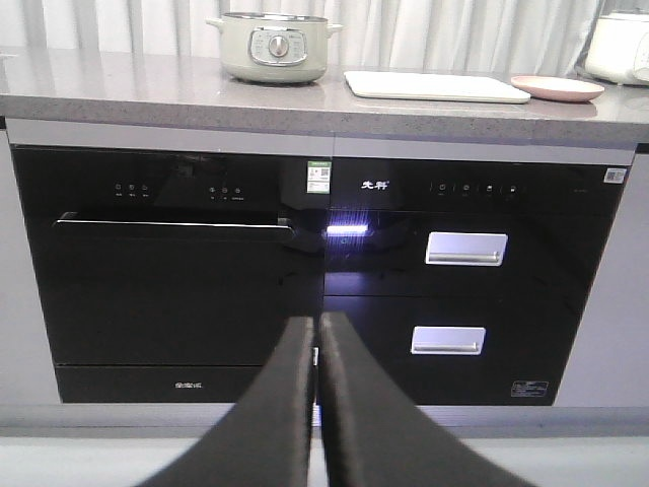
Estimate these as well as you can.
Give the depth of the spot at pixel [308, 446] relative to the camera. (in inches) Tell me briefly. Depth: 2.8 inches.
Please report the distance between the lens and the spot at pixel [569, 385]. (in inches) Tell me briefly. I'd estimate 48.5 inches.
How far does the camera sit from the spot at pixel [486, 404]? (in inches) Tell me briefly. 49.2 inches.
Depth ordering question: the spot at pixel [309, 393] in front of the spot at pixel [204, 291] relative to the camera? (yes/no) yes
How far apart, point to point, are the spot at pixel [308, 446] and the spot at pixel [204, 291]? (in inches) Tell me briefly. I get 40.1 inches.
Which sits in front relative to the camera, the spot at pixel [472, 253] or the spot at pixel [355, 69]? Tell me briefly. I'd say the spot at pixel [472, 253].
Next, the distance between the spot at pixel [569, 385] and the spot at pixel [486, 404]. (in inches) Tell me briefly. ~8.0 inches
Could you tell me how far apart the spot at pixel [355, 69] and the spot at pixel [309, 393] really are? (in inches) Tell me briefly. 55.7 inches or so.
